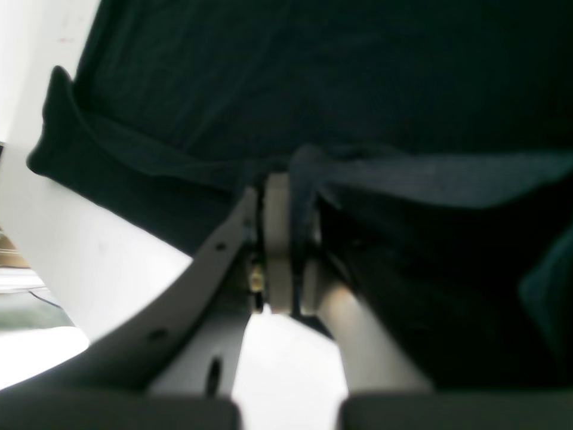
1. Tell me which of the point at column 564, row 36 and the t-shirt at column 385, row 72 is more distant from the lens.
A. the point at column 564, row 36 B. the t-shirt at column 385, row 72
B.
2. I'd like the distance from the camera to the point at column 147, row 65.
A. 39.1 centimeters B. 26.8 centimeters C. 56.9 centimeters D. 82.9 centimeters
A.
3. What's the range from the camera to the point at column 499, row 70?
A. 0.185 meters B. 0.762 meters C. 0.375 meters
A.
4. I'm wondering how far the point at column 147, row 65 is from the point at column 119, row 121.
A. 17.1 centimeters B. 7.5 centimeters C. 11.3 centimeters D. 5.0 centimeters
B.
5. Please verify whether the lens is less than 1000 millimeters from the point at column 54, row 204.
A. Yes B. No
A.
